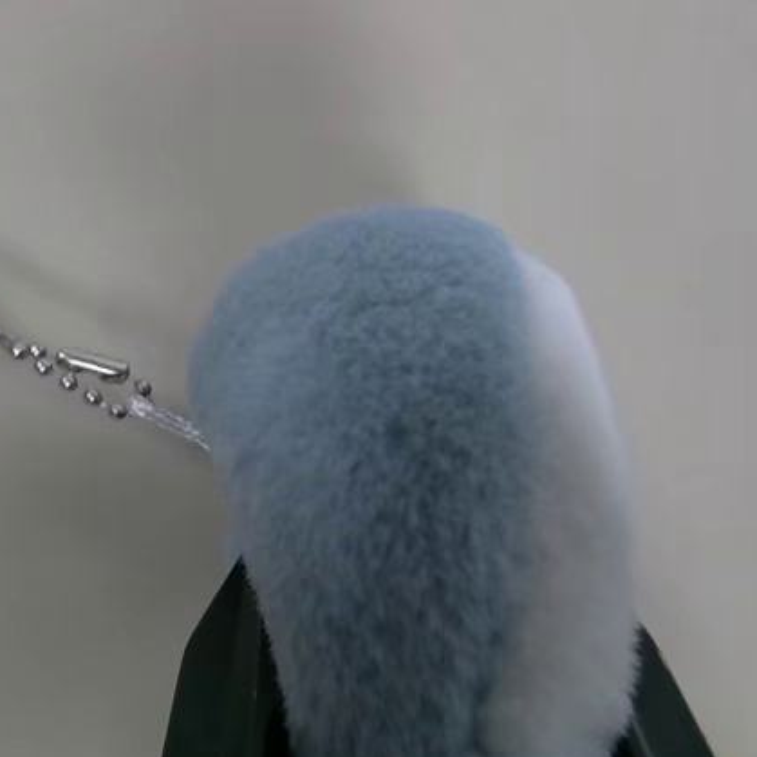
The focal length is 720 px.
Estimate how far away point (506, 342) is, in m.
0.064
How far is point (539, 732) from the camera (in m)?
0.056
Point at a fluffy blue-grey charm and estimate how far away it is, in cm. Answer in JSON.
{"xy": [420, 508], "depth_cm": 5.9}
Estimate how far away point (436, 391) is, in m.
0.061
